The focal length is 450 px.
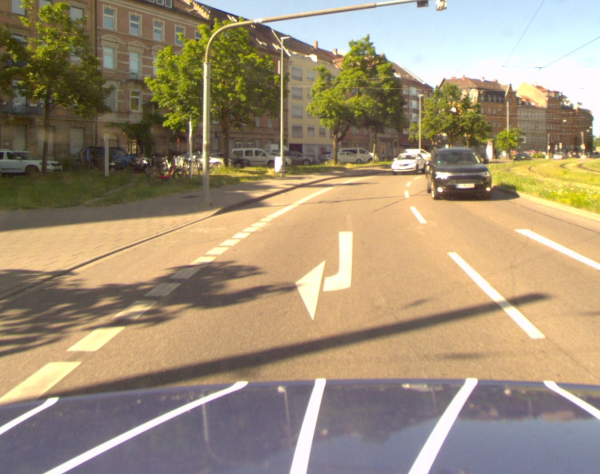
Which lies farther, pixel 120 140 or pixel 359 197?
pixel 120 140

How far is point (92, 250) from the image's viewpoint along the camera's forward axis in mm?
8262

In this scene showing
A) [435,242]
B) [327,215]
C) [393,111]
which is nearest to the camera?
[435,242]

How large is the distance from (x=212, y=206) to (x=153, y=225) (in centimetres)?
291

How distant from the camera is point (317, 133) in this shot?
2580 inches

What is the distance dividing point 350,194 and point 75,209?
33.2 feet

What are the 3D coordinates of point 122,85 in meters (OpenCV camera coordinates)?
(-16.50, -14.14, 40.66)

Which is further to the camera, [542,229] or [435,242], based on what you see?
[542,229]

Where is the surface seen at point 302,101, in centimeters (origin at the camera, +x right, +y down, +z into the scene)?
(41, -1943, 6169)

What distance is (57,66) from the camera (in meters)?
20.1

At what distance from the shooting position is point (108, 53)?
3927cm

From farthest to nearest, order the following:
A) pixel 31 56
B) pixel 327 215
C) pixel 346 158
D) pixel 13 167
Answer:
pixel 346 158 → pixel 13 167 → pixel 31 56 → pixel 327 215

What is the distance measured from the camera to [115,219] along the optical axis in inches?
453

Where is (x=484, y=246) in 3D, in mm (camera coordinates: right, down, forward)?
(3283, 151, 7890)

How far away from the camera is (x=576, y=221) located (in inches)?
391

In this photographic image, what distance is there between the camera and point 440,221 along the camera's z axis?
10.8 m

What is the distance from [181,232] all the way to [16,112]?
32182 mm

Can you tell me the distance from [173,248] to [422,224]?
5463mm

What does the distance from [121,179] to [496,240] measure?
67.6 ft

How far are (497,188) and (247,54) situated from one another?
21891mm

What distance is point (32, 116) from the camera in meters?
34.3

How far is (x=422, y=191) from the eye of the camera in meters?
18.5

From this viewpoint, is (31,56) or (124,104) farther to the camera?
(124,104)
